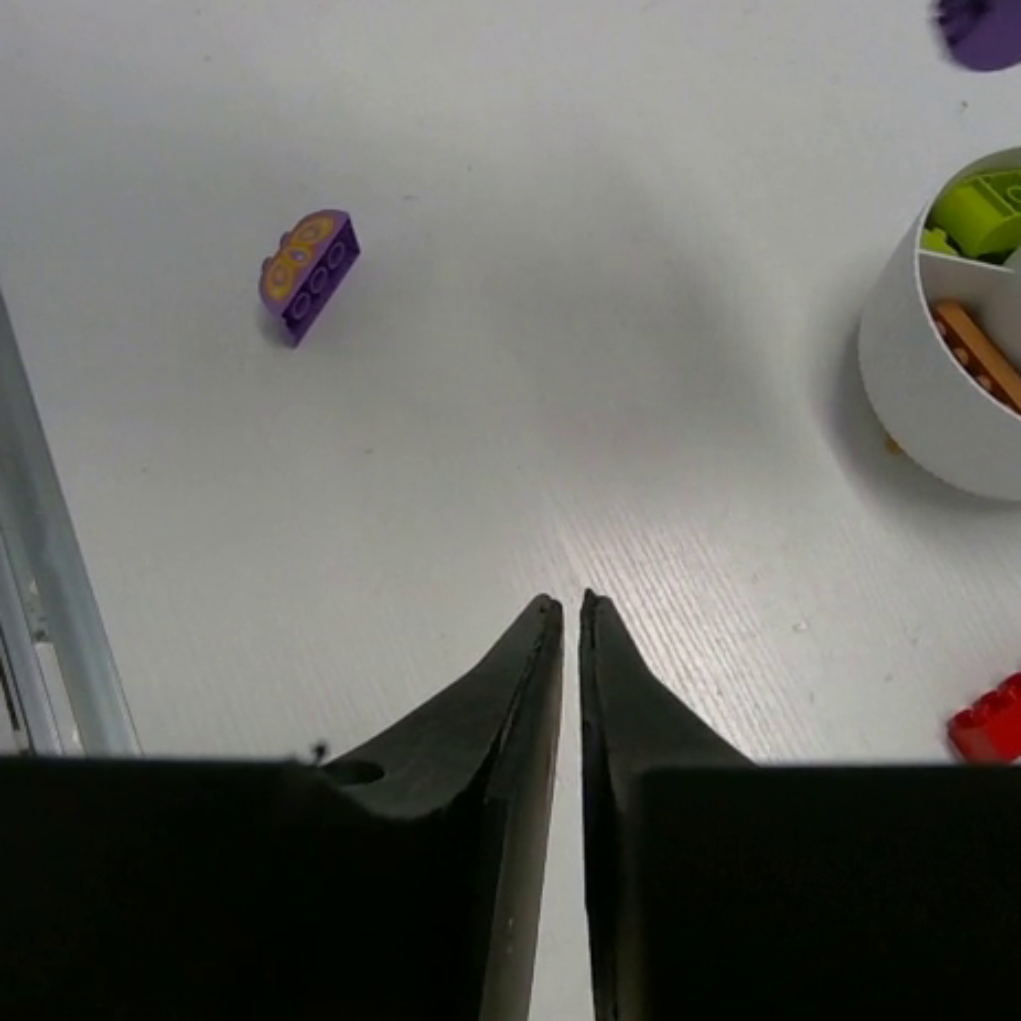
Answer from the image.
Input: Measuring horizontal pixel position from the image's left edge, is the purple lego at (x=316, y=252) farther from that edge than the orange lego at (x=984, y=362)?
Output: No.
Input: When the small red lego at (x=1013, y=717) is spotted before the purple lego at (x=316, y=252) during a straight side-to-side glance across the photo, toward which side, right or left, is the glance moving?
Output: Left.
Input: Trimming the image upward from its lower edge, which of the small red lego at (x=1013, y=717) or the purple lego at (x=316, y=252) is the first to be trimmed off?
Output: The small red lego.
